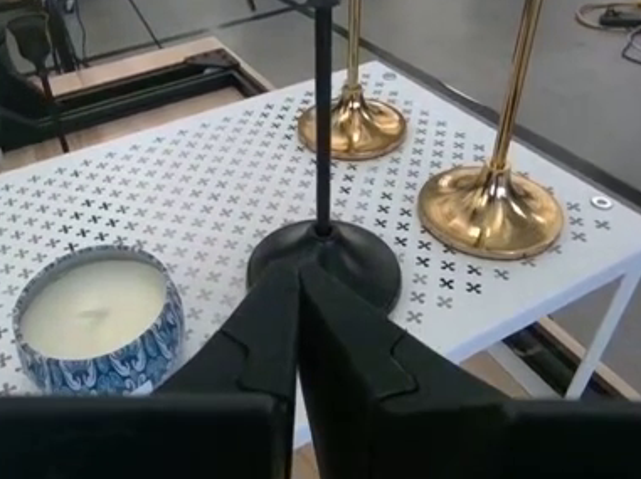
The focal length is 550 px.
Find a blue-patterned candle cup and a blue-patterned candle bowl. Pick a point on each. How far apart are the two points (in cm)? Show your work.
Blue-patterned candle cup: pixel (100, 338), depth ≈ 18.9 cm
Blue-patterned candle bowl: pixel (127, 372), depth ≈ 18.5 cm
Offset across the image ≈ 1.4 cm
Depth offset = 18.9 − 18.5 = 0.4 cm
Straight-line distance = √(offset across the image² + depth offset²) = √(1.4² + 0.4²) = 1.5 cm
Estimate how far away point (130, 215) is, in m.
0.296
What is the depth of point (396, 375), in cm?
6.3
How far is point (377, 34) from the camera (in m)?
2.802
